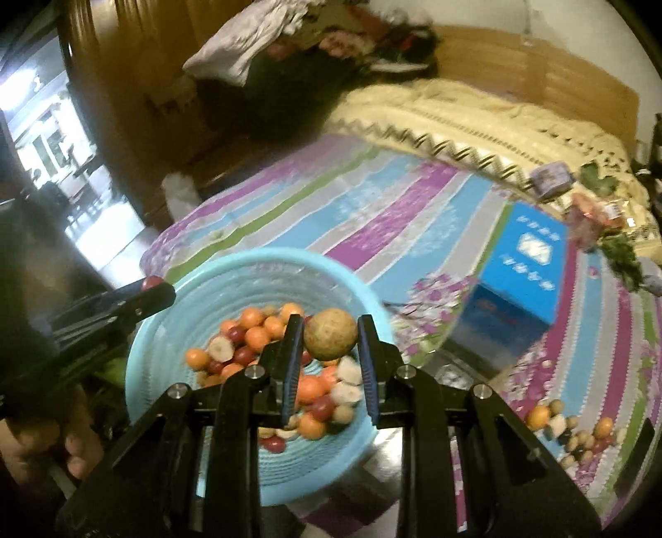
Need the camera-distance difference: the spot at pixel (384,75) minus the blue box at (521,272). Measure in mm. No need to be exact. -> About 976 millimetres
Camera-to-striped bedspread at (372,215) range (mm)? No need to be exact. -> About 562 millimetres
Where along the depth axis is the spot at pixel (368,75), counting from the camera (mm)? No need to be exact. -> About 1149 millimetres
How far back from the lens is the spot at pixel (396,249) (mm)? No need to be exact. -> About 482 millimetres
What depth does the camera see the spot at pixel (459,438) at (mm)? No need to be exact. -> About 61 millimetres
